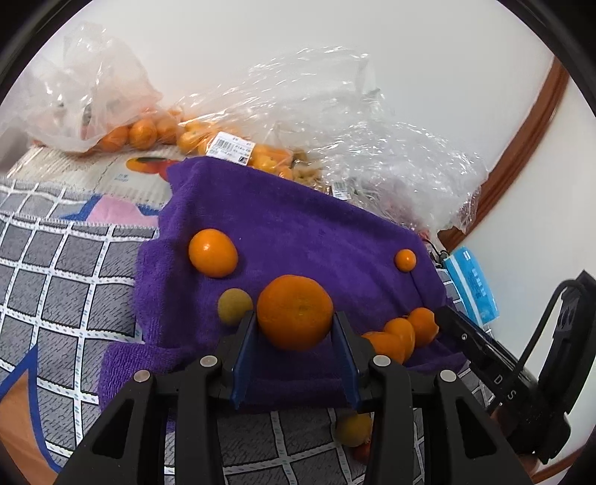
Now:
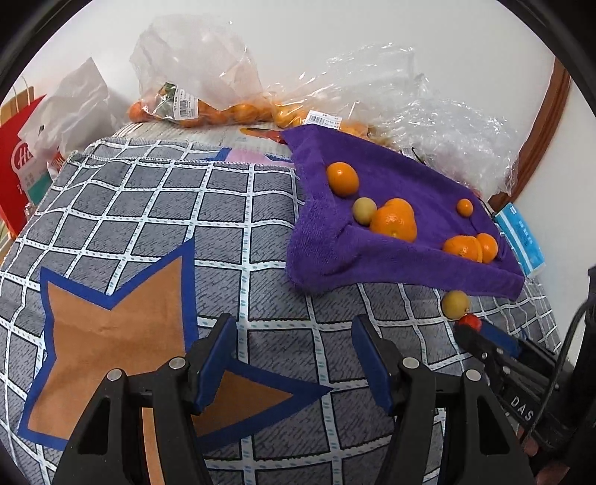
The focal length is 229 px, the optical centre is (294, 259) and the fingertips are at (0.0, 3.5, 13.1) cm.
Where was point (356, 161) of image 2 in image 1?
[261, 207]
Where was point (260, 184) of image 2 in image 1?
[108, 264]
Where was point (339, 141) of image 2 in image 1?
[239, 181]
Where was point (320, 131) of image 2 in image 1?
[211, 169]
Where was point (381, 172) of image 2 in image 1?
[297, 221]
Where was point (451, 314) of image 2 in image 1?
[347, 442]
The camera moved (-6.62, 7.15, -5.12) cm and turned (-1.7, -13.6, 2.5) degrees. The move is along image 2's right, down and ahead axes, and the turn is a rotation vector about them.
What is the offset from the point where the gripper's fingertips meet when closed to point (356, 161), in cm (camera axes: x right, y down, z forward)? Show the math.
Same point in image 1: (261, 207)
Lens distortion: too large to triangulate
Estimated depth ≈ 27.9 cm
Right of the camera ≈ 8.3 cm
Down from the camera ≈ -13.1 cm
From the fingertips = (right, down, depth) - fingertips = (8.3, -13.1, 27.9) - (0.0, 3.5, 13.1) = (8.3, -16.6, 14.8) cm
Between the fingers? no
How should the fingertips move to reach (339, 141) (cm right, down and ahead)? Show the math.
Same point in image 1: (239, 181)
Lens distortion: too large to triangulate
Estimated depth ≈ 26.8 cm
Right of the camera ≈ 5.9 cm
Down from the camera ≈ -15.4 cm
From the fingertips = (right, down, depth) - fingertips = (5.9, -15.4, 26.8) - (0.0, 3.5, 13.1) = (5.9, -18.9, 13.7) cm
Between the fingers? no
